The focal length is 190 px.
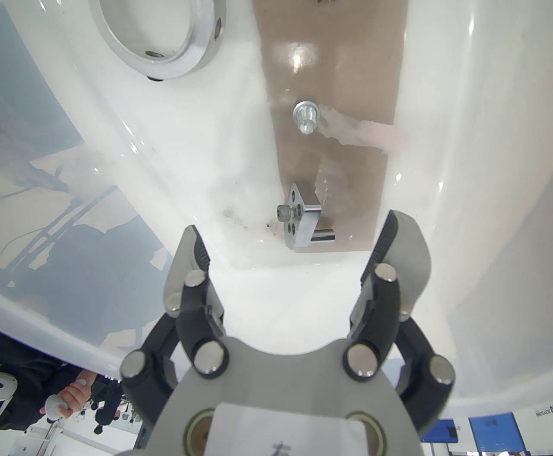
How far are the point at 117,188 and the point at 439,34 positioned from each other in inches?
7.84

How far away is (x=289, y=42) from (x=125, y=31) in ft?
0.22

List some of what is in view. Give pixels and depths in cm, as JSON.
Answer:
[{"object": "small silver metal bracket", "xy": [303, 225], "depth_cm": 11.9}, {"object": "white tray", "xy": [453, 130], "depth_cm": 10.6}, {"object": "brown strip", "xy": [346, 64], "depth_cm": 8.8}]

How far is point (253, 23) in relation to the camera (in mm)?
80

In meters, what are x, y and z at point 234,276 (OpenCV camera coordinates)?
(-0.062, 0.066, 0.203)

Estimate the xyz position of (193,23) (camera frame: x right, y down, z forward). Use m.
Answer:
(-0.037, -0.071, 0.072)

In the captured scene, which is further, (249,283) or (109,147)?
(249,283)

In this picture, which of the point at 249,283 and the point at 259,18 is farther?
the point at 249,283

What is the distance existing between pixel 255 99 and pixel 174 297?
99mm

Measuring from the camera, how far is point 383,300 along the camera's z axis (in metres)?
0.07

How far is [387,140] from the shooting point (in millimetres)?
110

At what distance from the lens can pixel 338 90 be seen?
0.311 ft

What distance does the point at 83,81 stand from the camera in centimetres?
9.3

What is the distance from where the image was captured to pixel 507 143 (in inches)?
4.26

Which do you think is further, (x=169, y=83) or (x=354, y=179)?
(x=354, y=179)

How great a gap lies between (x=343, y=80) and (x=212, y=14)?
0.193ft

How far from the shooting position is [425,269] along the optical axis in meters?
0.08

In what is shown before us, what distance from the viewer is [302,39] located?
0.271ft
